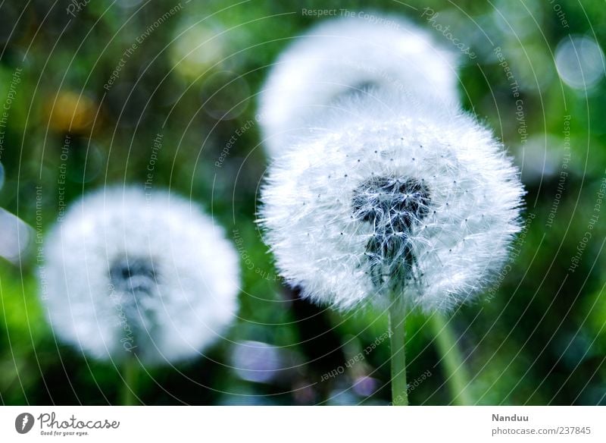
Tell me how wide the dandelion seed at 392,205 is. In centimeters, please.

Something like 4.6 centimeters.

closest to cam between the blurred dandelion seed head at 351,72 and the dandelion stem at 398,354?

the dandelion stem

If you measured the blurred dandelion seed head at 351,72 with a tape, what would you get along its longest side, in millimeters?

close to 43 millimeters

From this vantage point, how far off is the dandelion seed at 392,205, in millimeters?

That's 170 millimeters.

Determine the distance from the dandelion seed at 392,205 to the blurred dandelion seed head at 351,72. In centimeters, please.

Looks like 5.4 centimeters.

